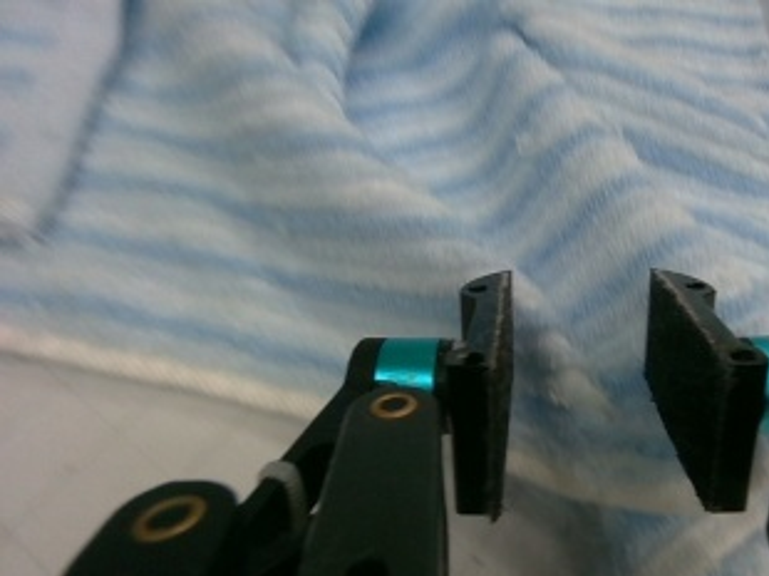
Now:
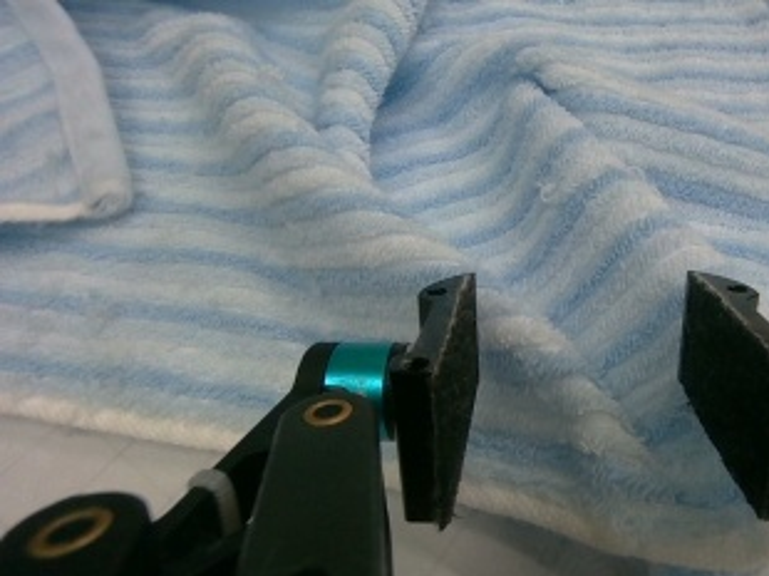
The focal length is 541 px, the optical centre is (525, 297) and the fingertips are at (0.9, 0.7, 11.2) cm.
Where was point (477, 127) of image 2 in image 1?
[455, 75]
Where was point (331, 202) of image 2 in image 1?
[311, 143]
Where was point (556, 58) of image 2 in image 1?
[541, 10]
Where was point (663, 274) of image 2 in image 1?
[635, 232]
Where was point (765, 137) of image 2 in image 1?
[740, 110]
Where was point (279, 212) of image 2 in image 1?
[245, 150]
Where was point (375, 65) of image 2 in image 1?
[353, 3]
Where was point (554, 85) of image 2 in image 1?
[536, 38]
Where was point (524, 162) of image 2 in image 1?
[502, 114]
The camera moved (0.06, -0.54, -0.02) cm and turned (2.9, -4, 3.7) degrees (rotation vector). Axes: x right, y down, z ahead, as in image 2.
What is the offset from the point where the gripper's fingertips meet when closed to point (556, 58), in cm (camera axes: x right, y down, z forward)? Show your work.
In image 1: (541, 10)
Lens distortion: small
Corrected for the turn = (541, 10) rotated by (-2.9, 4, -3.7) degrees = (561, 42)
Shift in y = 42 − 58 = -16 px
Pixels from centre = 42 − 297 = -255 px
Depth = (focal length × move down − pixels from centre × move ahead) / shift = (541 × (-0.54) − (-255) × (-0.02)) / (-16) = (-292.14 − 5.1) / (-16) = -297.24 / (-16) = 18.6 cm
Right of the camera = (x − centre x) × depth / focal length = (556 − 525) × 18.6 / 541 = 1.1 cm
Down from the camera = (y − centre y) × depth / focal length = (58 − 297) × 18.6 / 541 = -8.2 cm
From the fingertips = (right, down, depth) − fingertips = (1.1, -8.2, 18.6) − (0.9, 0.7, 11.2) = (0.2, -8.9, 7.4) cm
If I closed now, would that point be between the fingertips? no
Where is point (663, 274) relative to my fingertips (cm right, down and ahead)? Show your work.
In image 1: (635, 232)
Lens distortion: small
Corrected for the turn = (635, 232) rotated by (-2.9, 4, -3.7) degrees = (671, 251)
Shift in y = 251 − 274 = -23 px
Pixels from centre = 251 − 297 = -46 px
Depth = (focal length × move down − pixels from centre × move ahead) / shift = (541 × (-0.54) − (-46) × (-0.02)) / (-23) = (-292.14 − 0.92) / (-23) = -293.06 / (-23) = 12.7 cm
Right of the camera = (x − centre x) × depth / focal length = (663 − 525) × 12.7 / 541 = 3.2 cm
Down from the camera = (y − centre y) × depth / focal length = (274 − 297) × 12.7 / 541 = -0.5 cm
From the fingertips = (right, down, depth) − fingertips = (3.2, -0.5, 12.7) − (0.9, 0.7, 11.2) = (2.3, -1.2, 1.5) cm
If I closed now, would that point be between the fingertips? no
